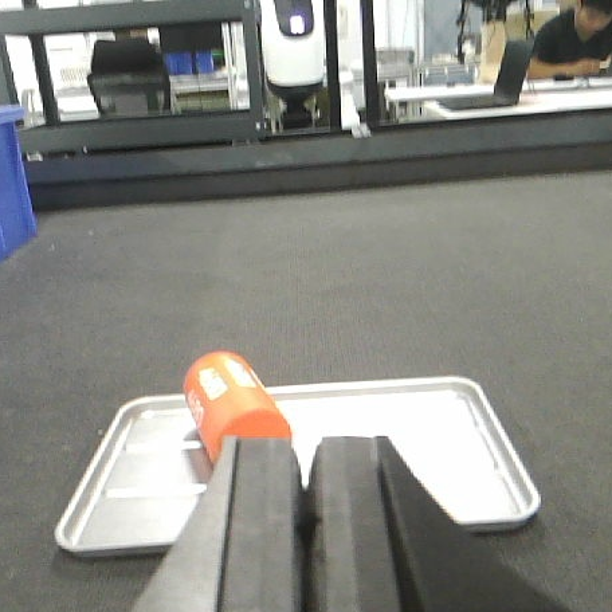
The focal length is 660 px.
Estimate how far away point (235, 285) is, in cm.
66.1
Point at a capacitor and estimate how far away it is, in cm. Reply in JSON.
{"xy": [232, 400], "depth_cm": 36.4}
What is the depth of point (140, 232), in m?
0.877
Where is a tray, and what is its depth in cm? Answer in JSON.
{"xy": [432, 444], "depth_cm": 37.8}
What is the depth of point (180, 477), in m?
0.353
